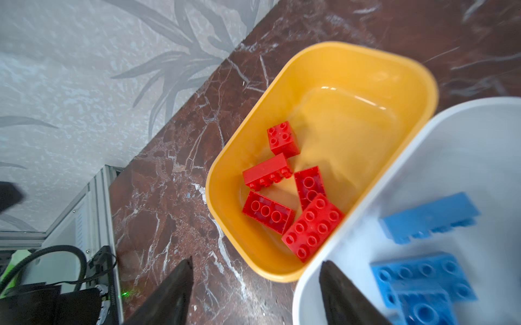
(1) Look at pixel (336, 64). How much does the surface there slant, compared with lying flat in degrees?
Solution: 83°.
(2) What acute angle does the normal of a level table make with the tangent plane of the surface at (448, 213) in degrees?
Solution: 86°.
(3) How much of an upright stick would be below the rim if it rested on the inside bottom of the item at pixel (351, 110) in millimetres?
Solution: 63 mm.
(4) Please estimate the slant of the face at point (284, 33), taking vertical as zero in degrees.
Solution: 90°.
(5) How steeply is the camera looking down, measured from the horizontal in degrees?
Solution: 59°.
